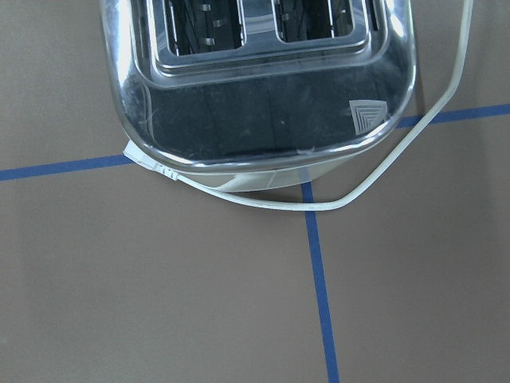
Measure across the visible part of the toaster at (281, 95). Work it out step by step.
True span ≈ 14.3 cm
Edge pixels: (114, 95), (409, 95)
Span in the image = 409 - 114 = 295 px
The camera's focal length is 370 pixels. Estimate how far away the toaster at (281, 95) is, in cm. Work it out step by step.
Depth = focal length * true span / span in the image = 370 * 14.3 / 295 = 17.9 cm
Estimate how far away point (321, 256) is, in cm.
35.6
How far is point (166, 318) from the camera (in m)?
0.354
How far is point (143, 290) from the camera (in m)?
0.356
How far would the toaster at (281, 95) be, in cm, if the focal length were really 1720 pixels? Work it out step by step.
Depth = focal length * true span / span in the image = 1720 * 14.3 / 295 = 83.4 cm
